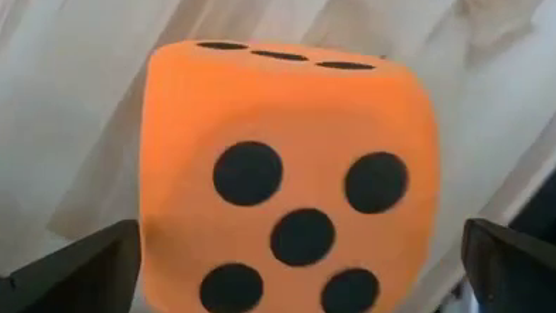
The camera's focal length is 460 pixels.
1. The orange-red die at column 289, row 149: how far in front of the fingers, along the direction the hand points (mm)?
About 6 millimeters.
